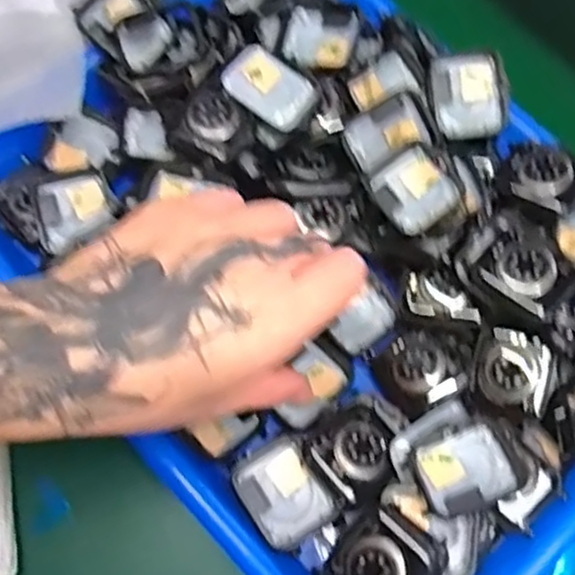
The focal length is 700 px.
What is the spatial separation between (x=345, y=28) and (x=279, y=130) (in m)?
0.067

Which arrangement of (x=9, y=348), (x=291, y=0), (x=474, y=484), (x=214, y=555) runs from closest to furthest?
(x=9, y=348)
(x=474, y=484)
(x=214, y=555)
(x=291, y=0)

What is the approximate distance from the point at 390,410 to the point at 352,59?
0.174 m

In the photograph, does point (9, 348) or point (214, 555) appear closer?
point (9, 348)

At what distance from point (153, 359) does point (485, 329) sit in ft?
0.515

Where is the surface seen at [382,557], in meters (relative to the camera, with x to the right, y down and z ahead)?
(0.038, 0.107, 0.271)

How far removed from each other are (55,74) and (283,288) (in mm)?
198

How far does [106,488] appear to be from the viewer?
333 mm

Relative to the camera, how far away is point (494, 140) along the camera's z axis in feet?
1.145

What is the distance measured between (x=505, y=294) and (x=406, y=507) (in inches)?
3.98

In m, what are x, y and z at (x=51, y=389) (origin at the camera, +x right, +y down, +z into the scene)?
(-0.078, 0.034, 0.237)

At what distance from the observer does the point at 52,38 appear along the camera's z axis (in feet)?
1.201

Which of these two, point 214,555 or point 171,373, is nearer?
point 171,373

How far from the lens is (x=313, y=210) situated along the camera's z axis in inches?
13.29

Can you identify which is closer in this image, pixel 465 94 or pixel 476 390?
pixel 476 390

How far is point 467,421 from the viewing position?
0.302 meters

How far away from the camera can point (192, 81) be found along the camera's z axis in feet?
1.193

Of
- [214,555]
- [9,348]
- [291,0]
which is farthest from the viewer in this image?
[291,0]

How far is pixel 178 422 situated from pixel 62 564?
11.5cm

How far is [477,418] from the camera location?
30.3cm

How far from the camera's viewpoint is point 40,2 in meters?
0.317

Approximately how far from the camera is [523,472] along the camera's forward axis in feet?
0.946

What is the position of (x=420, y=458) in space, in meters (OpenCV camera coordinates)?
(0.058, 0.074, 0.300)
